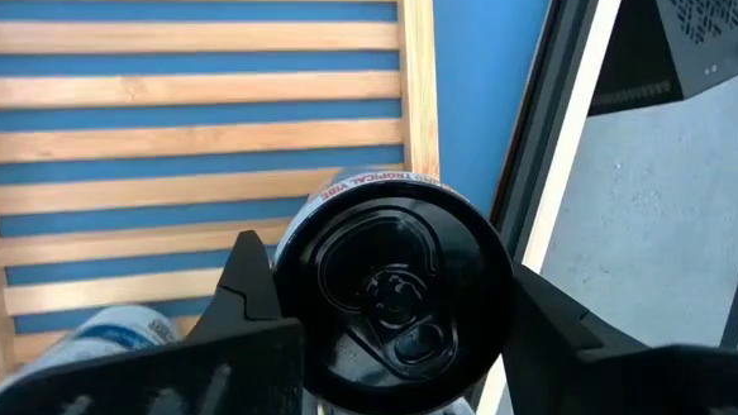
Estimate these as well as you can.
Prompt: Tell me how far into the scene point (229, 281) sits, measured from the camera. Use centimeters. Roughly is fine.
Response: 8 cm

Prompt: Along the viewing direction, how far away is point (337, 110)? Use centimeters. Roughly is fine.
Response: 23 cm

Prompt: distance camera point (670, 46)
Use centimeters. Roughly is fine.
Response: 54 cm

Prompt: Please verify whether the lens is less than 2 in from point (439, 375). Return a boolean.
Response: false

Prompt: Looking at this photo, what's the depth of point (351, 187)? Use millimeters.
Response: 91 mm

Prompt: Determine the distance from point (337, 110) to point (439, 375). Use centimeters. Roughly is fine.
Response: 16 cm

